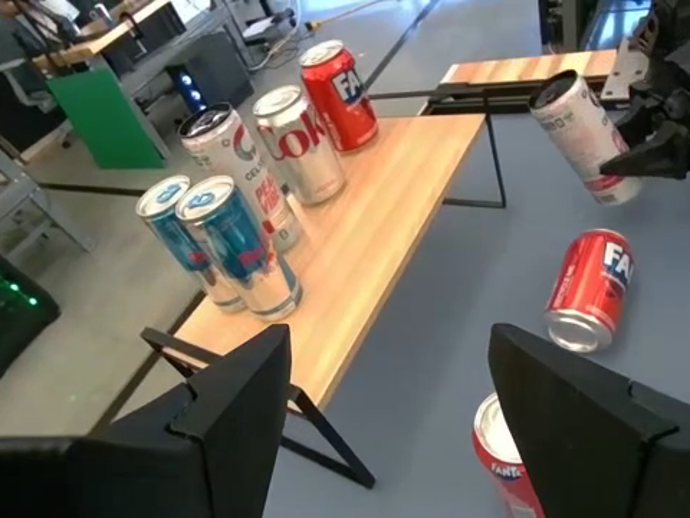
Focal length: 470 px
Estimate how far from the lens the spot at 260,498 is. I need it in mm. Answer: 84 millimetres.
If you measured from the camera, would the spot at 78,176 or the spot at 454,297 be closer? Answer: The spot at 454,297.
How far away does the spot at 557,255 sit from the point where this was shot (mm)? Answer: 538 millimetres.
